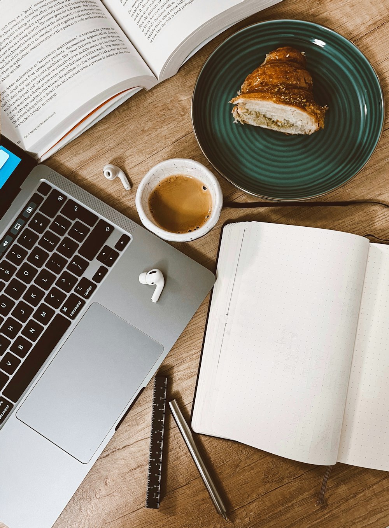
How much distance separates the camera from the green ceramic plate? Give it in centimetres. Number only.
47.1
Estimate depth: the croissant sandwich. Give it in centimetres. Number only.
44.4
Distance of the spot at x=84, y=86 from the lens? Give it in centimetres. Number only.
44.6
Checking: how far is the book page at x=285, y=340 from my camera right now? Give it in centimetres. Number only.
45.5
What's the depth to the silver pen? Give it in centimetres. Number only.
48.1
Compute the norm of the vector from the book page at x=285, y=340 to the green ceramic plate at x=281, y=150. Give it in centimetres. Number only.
18.5
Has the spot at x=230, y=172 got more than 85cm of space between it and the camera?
No
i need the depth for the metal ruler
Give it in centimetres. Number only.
48.3
